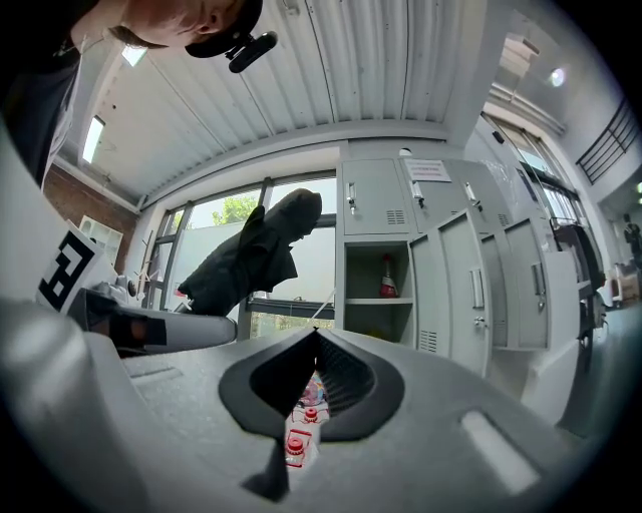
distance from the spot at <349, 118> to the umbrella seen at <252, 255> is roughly one hundred eighty-five centimetres
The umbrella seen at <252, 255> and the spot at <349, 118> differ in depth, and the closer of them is the umbrella seen at <252, 255>.
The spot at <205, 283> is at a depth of thirteen centimetres.
